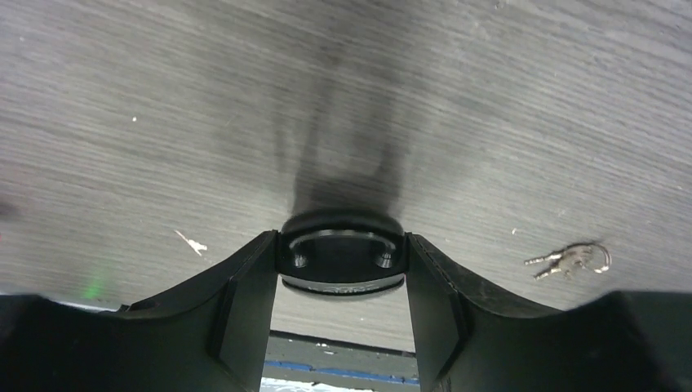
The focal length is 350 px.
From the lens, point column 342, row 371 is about 14 in away.
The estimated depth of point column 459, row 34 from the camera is 4 in.
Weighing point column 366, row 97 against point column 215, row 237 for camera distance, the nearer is point column 366, row 97.
